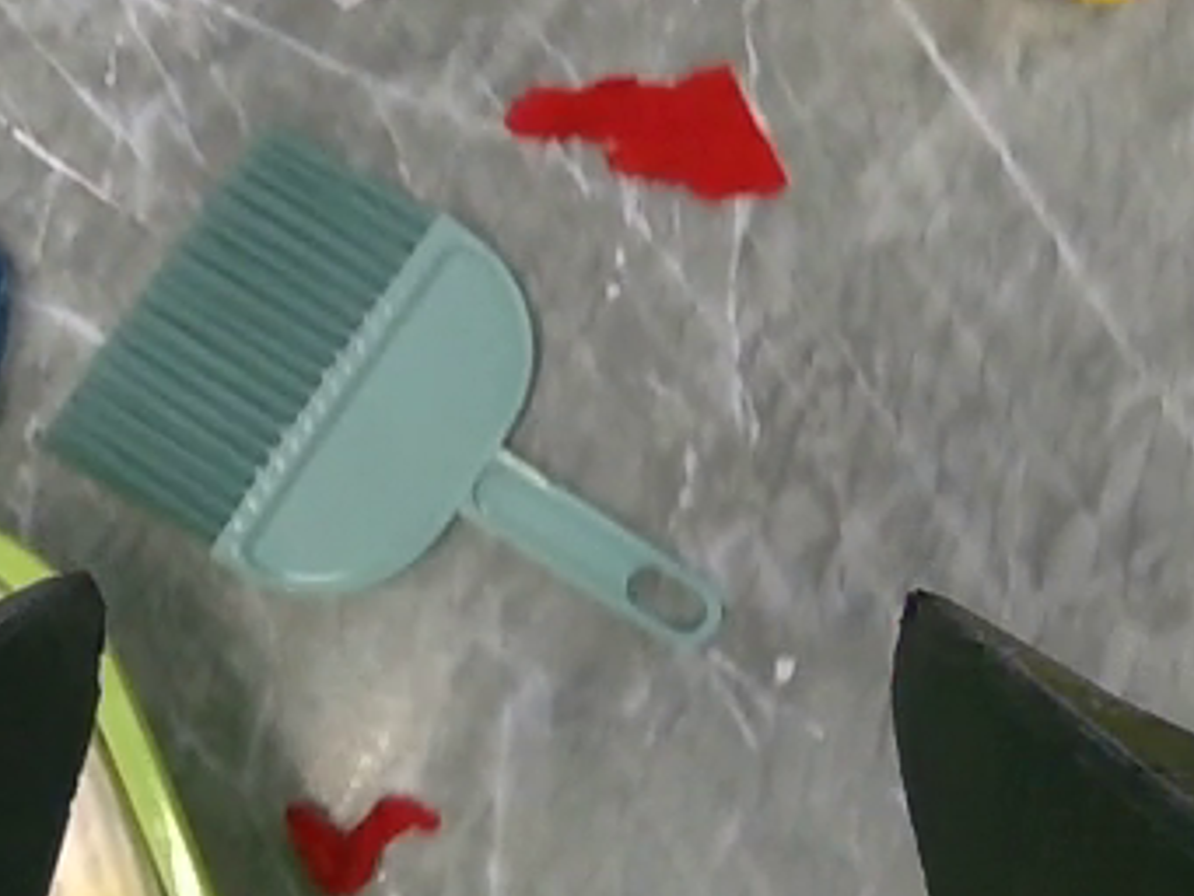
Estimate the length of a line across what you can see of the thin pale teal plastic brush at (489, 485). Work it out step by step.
Real size ≈ 19.4 cm
Opposite edges: (158, 277), (715, 628)
Size in pixels = √((715 − 158)² + (628 − 277)²) = 658 px
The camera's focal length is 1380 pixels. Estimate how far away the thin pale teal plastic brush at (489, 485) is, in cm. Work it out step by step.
Distance = focal length × real size / size in pixels = 1380 × 19.4 / 658 = 40.7 cm
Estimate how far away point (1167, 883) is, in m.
0.082
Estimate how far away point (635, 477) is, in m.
0.400
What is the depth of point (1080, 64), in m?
0.421
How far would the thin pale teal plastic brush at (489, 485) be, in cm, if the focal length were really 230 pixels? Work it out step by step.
Distance = focal length × real size / size in pixels = 230 × 19.4 / 658 = 6.8 cm
